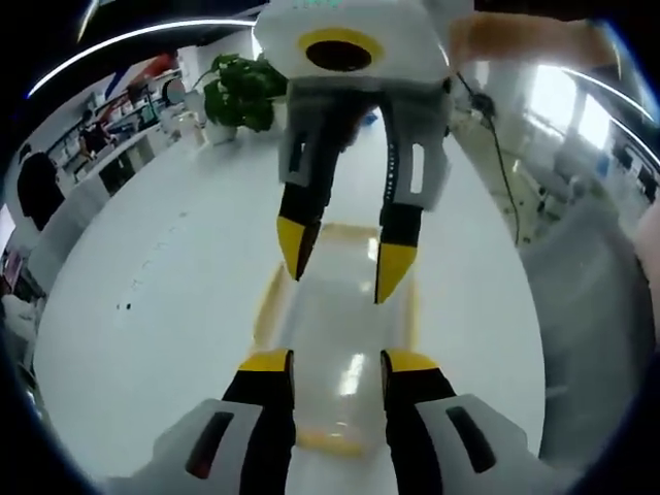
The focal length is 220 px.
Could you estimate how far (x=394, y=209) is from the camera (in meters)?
0.116

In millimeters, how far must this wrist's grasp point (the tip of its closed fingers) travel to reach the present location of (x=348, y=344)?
89

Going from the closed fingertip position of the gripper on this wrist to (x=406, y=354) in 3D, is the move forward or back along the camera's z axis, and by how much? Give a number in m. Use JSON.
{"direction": "back", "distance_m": 0.028}

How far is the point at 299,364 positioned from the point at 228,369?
0.076m

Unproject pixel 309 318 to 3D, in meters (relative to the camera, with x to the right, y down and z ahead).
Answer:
(-0.028, 0.072, 0.220)

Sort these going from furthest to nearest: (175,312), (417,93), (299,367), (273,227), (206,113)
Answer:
(206,113) → (273,227) → (175,312) → (299,367) → (417,93)

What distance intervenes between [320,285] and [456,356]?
0.562ft

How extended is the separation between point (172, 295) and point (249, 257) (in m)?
0.127

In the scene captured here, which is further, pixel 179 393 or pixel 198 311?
pixel 198 311

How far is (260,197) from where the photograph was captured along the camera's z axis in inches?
14.32

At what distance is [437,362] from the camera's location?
18.1 centimetres

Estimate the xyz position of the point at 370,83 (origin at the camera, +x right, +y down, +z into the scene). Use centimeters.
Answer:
(1.7, -8.1, 8.4)

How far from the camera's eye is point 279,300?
0.769 ft

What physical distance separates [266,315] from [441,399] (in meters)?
0.201

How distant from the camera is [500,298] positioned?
220mm

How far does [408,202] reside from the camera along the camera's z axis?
11.2 cm

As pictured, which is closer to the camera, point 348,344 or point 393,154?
point 393,154

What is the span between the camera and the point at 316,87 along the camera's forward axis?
0.096 metres

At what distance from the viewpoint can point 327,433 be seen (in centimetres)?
14.2

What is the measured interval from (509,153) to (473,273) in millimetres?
3822

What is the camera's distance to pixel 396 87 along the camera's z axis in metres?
0.084

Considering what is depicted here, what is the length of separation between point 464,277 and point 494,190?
2320mm

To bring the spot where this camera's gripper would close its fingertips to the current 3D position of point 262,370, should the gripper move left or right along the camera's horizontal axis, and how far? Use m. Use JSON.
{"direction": "left", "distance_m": 0.030}

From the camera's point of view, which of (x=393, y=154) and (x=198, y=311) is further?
(x=198, y=311)

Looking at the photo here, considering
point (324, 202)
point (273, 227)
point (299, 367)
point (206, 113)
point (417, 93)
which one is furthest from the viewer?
point (206, 113)

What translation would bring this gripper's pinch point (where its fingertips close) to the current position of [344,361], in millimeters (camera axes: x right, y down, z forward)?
(10, 57, 65)

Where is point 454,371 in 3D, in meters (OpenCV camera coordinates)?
(0.118, 0.124, 0.172)
